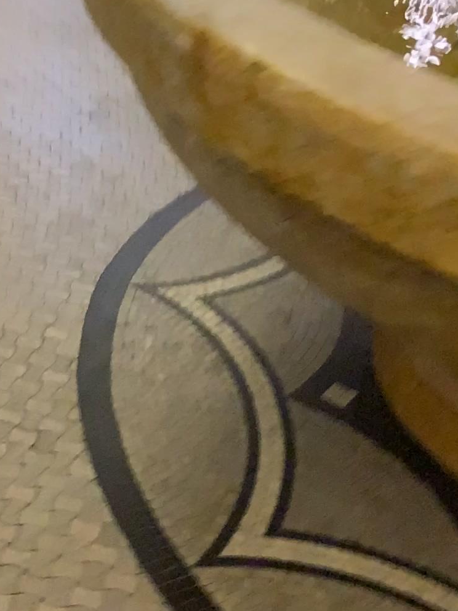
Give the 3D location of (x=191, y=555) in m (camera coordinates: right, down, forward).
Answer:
(-0.05, 0.36, 1.40)

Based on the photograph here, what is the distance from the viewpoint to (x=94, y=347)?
1.76m

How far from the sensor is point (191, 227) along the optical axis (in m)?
2.09

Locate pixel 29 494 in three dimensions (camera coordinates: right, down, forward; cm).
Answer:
(-30, 29, 146)

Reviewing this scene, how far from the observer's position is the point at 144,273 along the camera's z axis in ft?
6.42

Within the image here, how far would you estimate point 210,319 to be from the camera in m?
1.86

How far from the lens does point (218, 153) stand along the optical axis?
3.29 feet

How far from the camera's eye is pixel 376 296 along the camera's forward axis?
92 cm

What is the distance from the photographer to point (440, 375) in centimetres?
162

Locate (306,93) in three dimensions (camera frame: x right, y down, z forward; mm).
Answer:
(63, -175, 825)

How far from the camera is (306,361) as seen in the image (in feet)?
5.86

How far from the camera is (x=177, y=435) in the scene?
1597 millimetres

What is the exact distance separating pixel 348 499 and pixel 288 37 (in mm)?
829

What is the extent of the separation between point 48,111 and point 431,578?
1586mm
